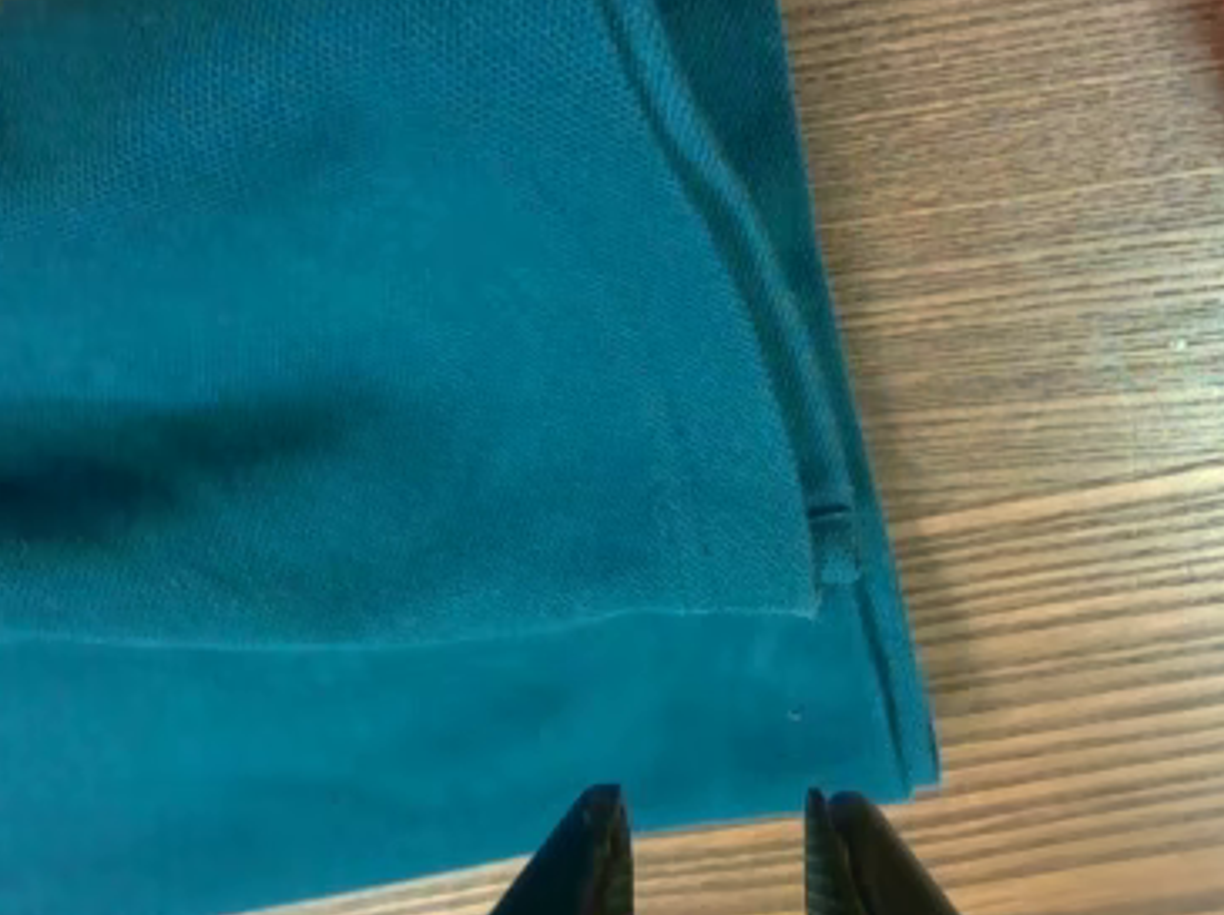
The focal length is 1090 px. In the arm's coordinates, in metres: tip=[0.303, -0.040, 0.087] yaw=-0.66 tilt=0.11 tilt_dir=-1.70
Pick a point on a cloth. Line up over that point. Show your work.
Cloth: at (280, 521)
Going straight down, the gripper lands at: (716, 390)
Offset right in the picture ≈ -0.071 m
Offset up in the picture ≈ -0.022 m
Picture right, in the arm's axes = (cos(yaw), sin(yaw)) = (cos(-0.66), sin(-0.66)) = (0.790, -0.613)
Picture up, in the arm's axes = (-sin(yaw), cos(yaw)) = (0.613, 0.790)
Move = offset right × picture right + offset up × picture up = -0.071 × (0.790, -0.613) + (-0.022) × (0.613, 0.790) = (-0.070, 0.026) m
New position = tip + move = (0.303, -0.040) + (-0.070, 0.026) = (0.233, -0.014) m
Distance to move = √((-0.070)² + 0.026²) = 0.075 m
Already lined up (within 0.02 m)? 0.075 ≥ 0.02, so no
